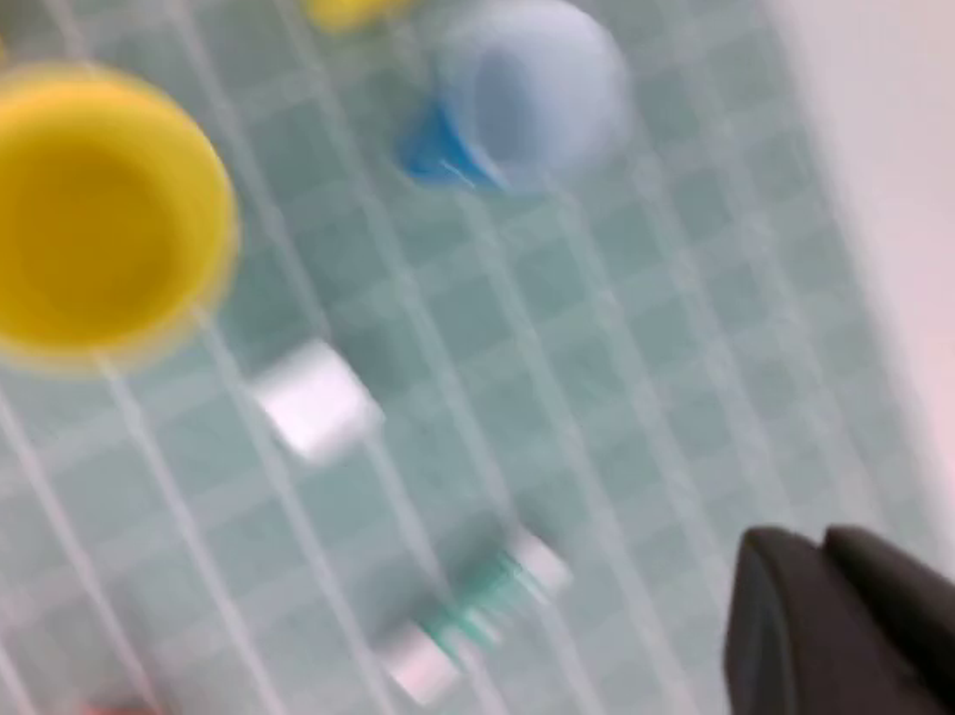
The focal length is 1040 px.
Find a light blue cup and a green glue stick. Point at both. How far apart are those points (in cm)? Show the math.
Light blue cup: at (528, 111), depth ≈ 34.4 cm
Green glue stick: at (428, 653), depth ≈ 43.1 cm
Offset in the image plane ≈ 21.0 cm
Depth offset = 43.1 − 34.4 = 8.7 cm
Straight-line distance = √(offset in the image plane² + depth offset²) = √(21.0² + 8.7²) = 22.7 cm
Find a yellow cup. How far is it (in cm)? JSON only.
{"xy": [71, 198], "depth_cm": 35.7}
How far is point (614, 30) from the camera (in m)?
0.476
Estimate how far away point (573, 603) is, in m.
0.474
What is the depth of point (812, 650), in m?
0.086
